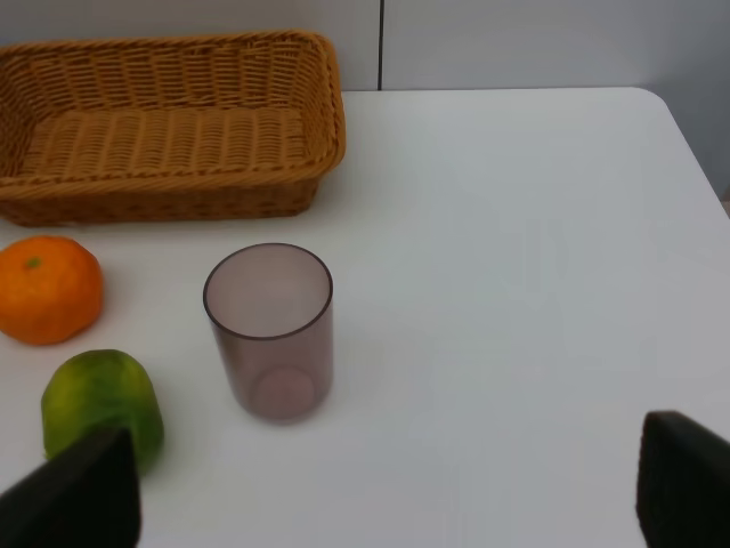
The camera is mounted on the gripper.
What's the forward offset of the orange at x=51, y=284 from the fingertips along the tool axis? Around 300 mm to go.
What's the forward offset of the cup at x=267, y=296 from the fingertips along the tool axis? Around 274 mm to go.
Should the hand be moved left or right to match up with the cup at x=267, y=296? That's left.
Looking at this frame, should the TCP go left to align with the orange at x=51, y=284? Yep.
